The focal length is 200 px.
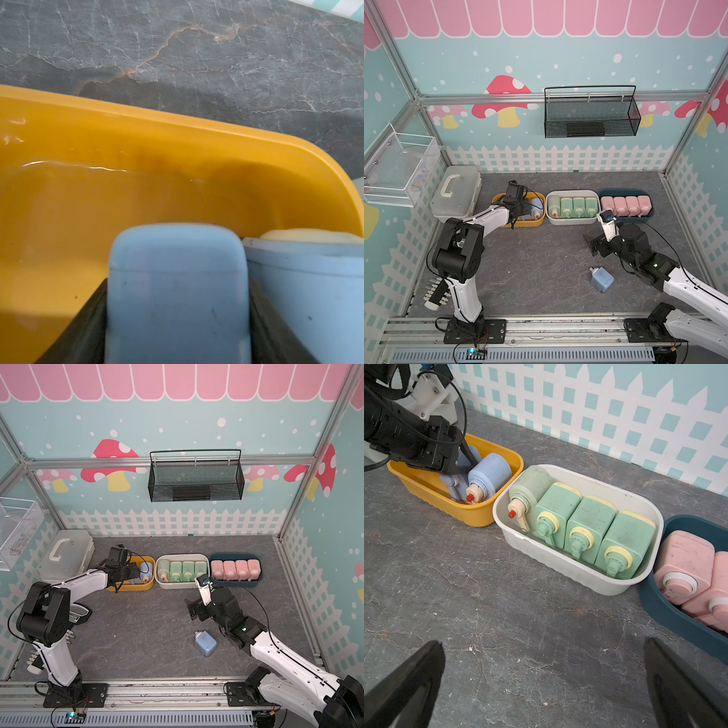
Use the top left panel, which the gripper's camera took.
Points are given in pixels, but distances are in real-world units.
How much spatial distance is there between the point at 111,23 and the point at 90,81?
5.9 cm

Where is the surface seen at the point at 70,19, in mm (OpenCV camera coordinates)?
(-99, -134, 172)

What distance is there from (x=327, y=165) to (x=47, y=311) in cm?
19.2

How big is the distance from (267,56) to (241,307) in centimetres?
22.6

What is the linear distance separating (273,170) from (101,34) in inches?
7.12

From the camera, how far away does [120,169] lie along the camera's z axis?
154mm

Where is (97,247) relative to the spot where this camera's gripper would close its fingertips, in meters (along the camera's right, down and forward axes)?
(-0.057, -0.005, 0.046)

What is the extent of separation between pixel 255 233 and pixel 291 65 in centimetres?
17.1

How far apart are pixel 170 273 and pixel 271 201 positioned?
5.08 inches

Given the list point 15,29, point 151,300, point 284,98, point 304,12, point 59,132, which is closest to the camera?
point 151,300

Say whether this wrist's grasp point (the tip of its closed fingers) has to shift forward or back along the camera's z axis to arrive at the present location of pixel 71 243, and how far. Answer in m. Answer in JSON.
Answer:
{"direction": "forward", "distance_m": 0.043}

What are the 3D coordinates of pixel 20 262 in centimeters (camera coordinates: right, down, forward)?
(-10.7, 4.9, 13.1)

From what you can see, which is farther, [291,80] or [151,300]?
[291,80]

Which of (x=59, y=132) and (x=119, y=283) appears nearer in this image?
(x=119, y=283)

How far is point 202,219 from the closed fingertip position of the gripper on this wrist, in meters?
0.072

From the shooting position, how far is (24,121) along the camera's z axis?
10.6 centimetres

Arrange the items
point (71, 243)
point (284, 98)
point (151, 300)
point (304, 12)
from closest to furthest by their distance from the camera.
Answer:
point (151, 300) < point (71, 243) < point (284, 98) < point (304, 12)

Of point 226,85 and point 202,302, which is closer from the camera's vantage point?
point 202,302

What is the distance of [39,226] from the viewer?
0.450 feet

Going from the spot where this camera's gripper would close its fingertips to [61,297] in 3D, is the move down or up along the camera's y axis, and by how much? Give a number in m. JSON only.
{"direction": "down", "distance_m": 0.023}

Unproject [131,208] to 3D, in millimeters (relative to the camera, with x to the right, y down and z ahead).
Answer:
(-38, 19, 152)

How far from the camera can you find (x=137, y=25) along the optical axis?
185mm

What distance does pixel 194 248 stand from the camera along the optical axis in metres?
0.069

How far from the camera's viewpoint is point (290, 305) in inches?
3.39

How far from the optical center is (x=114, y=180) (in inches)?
6.02

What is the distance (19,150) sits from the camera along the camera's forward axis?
0.420 ft

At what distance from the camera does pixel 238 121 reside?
190 millimetres
